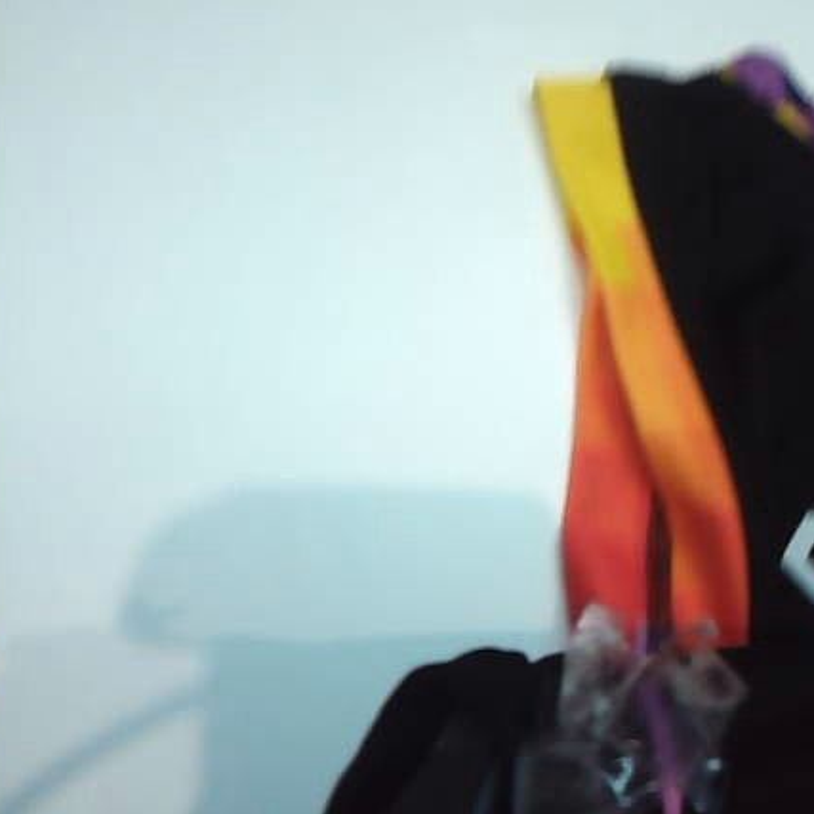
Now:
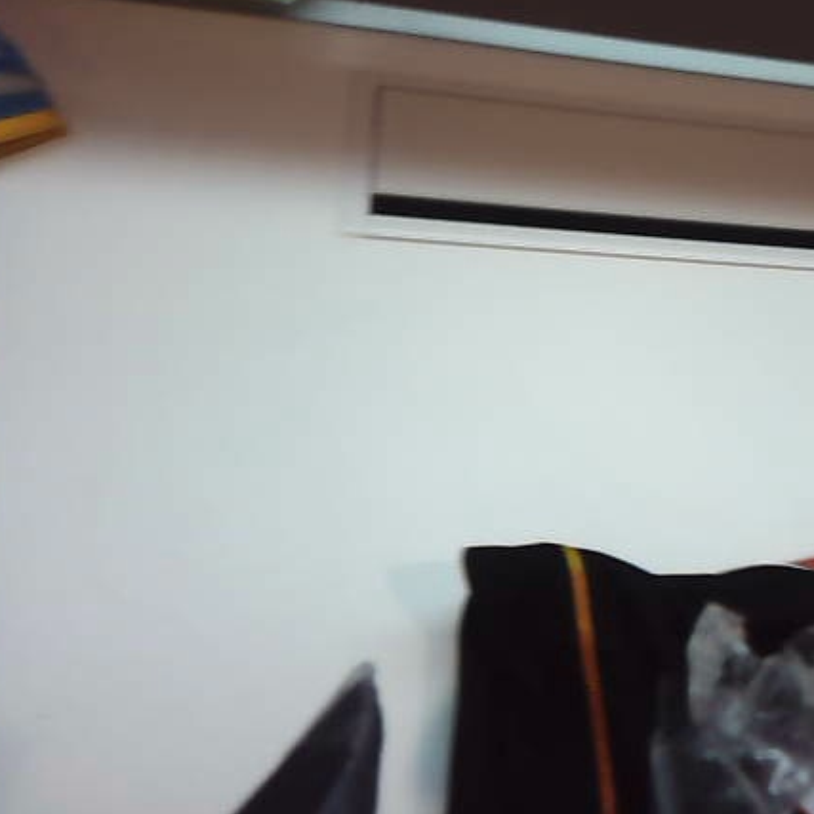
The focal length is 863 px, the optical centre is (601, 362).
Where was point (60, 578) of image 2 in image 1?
out of view
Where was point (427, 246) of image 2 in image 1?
out of view
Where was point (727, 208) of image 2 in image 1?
out of view
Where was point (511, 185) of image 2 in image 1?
out of view
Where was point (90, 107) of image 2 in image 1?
out of view
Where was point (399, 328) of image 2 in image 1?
out of view
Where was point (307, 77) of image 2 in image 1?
out of view
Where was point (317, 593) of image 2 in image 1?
[10, 186]
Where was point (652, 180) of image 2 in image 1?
out of view
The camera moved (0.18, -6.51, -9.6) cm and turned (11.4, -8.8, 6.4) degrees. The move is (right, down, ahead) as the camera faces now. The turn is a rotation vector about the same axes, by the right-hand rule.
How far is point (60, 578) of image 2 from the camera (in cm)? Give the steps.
Same point in image 1: out of view, so can't triangulate
Estimated depth: about 28.0 cm
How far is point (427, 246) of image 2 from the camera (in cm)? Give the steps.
Same point in image 1: out of view, so can't triangulate
Estimated depth: about 39.6 cm
